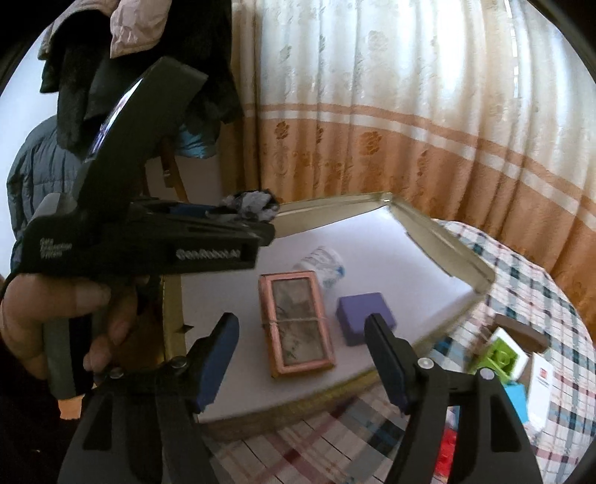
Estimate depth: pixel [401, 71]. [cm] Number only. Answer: 46.0
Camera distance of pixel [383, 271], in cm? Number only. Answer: 23.8
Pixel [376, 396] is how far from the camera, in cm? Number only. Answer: 14.4
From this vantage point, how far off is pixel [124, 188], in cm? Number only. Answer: 7.2
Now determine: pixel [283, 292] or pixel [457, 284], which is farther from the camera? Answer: pixel [457, 284]
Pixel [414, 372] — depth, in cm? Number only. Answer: 6.7
